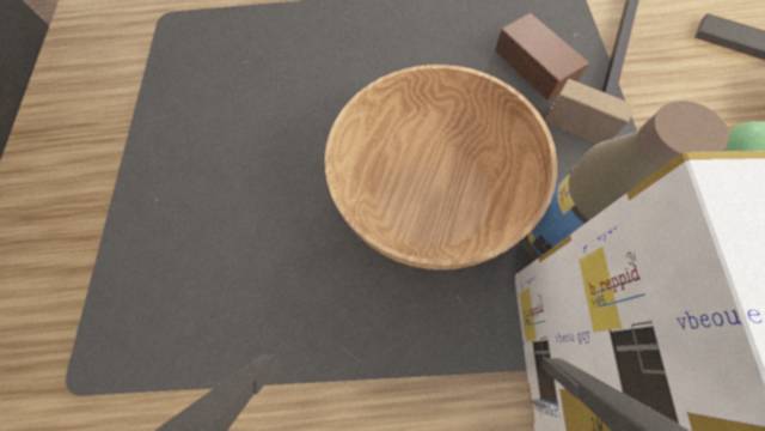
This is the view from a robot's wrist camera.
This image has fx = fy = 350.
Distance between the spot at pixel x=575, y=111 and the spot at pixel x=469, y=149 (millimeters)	96
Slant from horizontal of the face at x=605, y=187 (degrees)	67
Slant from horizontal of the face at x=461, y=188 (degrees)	0
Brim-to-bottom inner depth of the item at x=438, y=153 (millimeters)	65
